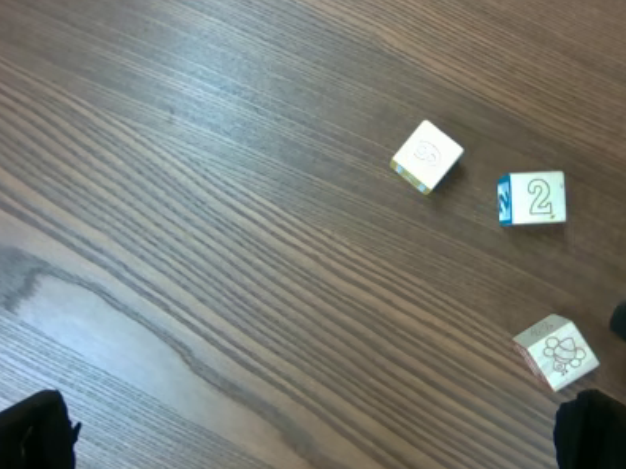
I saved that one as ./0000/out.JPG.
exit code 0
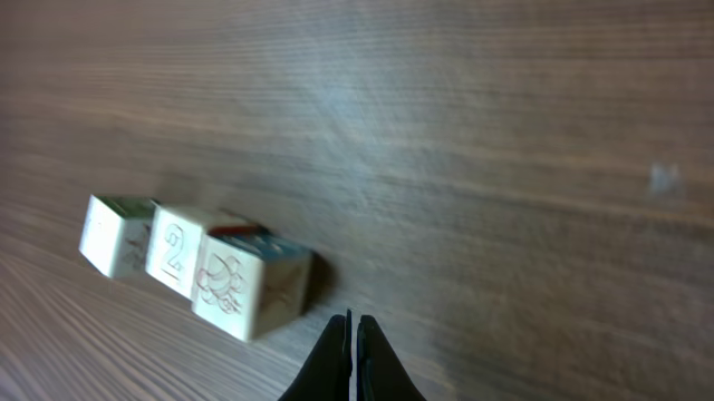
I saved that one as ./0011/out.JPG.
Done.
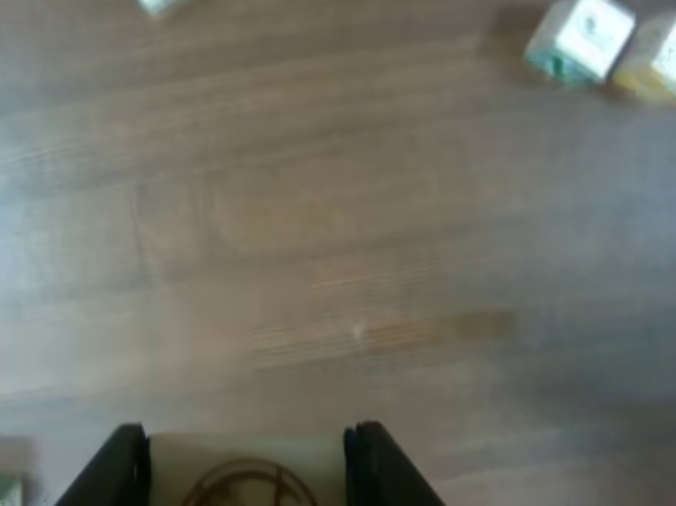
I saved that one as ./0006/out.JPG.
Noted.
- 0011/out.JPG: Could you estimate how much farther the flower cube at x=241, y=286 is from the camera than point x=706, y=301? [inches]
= 1.4
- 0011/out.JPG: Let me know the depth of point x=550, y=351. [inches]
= 4.1
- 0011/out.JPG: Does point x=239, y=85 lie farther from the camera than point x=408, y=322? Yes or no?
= yes
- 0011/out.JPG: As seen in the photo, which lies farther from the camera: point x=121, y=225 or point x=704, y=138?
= point x=121, y=225
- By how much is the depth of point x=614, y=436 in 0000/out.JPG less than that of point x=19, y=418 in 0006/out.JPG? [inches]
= 8.2
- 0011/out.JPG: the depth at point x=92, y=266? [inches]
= 9.0
